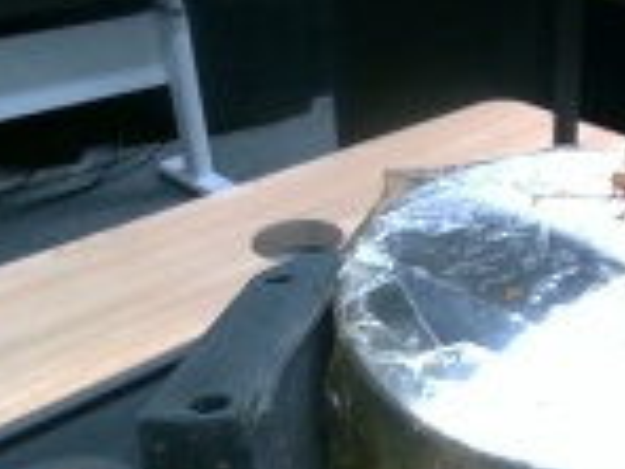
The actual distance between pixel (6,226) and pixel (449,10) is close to 143.3 cm.
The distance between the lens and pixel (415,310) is 8.5 cm.
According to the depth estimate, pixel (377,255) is 9.5 cm from the camera.
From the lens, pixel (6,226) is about 228.9 cm away.
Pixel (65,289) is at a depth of 50.6 cm.
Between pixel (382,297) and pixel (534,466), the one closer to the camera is pixel (534,466).
